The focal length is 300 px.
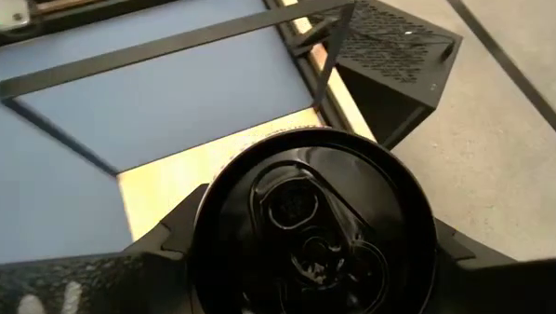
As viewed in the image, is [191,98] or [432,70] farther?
[432,70]

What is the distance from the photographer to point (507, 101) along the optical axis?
137.3cm

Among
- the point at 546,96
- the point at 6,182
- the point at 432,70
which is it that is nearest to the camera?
the point at 6,182

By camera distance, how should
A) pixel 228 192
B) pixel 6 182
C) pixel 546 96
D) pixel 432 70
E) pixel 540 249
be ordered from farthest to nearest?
pixel 546 96 > pixel 540 249 > pixel 432 70 > pixel 6 182 > pixel 228 192

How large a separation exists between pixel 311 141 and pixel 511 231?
4.623ft

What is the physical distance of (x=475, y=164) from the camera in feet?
4.095

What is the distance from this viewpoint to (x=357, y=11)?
2.538 ft

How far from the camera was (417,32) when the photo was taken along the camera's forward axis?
751mm

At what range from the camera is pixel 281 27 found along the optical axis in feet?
1.252

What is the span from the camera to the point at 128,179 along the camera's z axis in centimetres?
27.2

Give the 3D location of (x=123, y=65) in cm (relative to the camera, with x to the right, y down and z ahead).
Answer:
(-8.3, -4.9, 15.9)

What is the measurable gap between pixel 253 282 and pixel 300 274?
12 mm

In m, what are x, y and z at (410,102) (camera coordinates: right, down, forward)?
(0.311, -0.129, 0.703)

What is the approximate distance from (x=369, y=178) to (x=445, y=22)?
1.809 metres

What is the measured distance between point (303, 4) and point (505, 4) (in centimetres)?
198.9

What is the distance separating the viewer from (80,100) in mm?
347

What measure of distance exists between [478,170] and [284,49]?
3.937 ft

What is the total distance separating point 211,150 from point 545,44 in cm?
194.8

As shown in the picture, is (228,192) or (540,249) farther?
(540,249)

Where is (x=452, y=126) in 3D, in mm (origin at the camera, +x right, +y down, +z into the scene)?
(766, -135, 1313)

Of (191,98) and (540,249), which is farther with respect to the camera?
(540,249)

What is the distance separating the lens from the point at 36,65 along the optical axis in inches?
14.23

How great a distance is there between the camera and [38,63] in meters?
0.363
